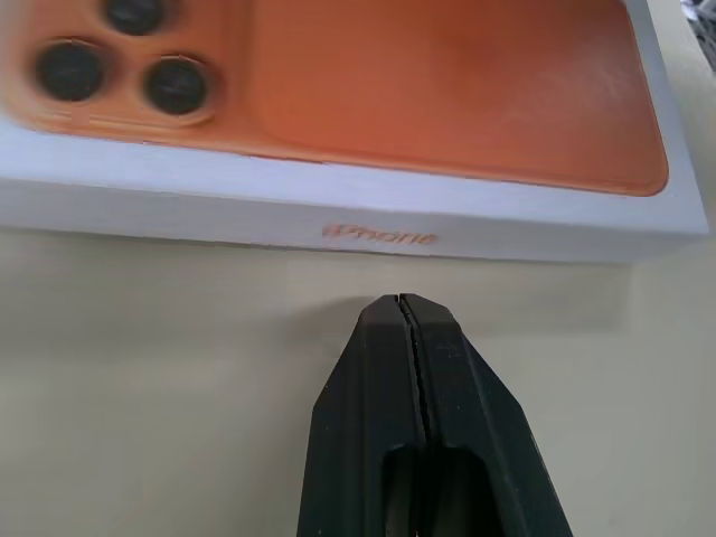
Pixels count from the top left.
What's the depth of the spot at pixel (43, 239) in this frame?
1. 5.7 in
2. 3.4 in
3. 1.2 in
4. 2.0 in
2
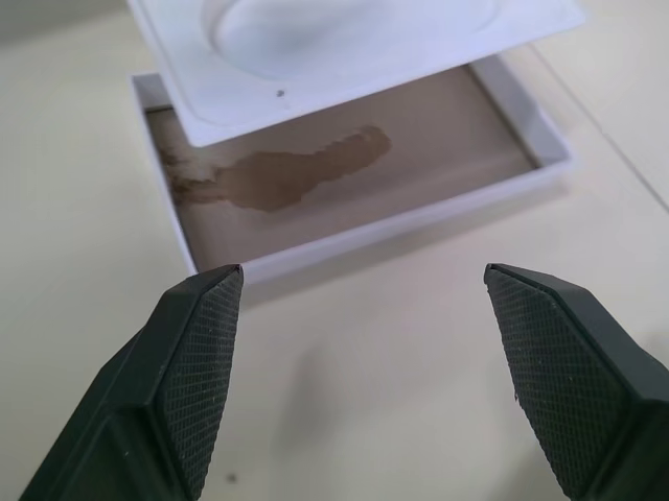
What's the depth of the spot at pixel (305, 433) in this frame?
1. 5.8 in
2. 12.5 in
1
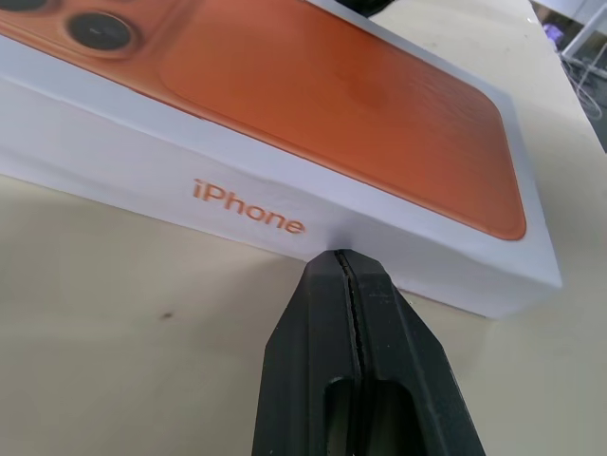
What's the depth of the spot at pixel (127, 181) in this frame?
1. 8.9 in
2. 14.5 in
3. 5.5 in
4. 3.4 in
4
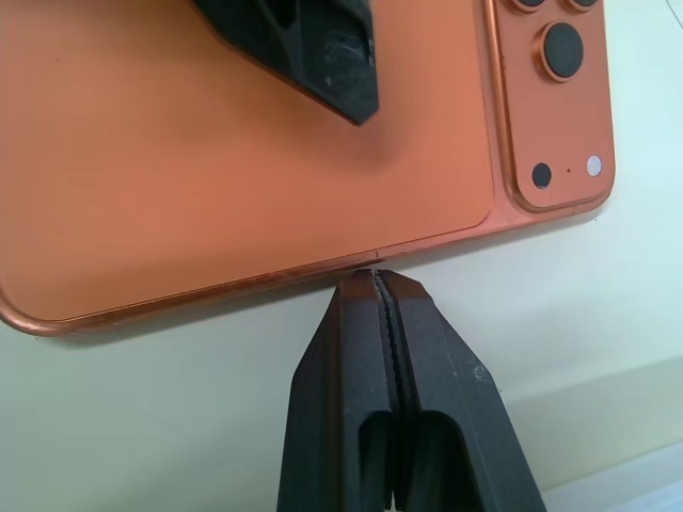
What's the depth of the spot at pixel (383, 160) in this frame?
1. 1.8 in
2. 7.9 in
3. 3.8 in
3
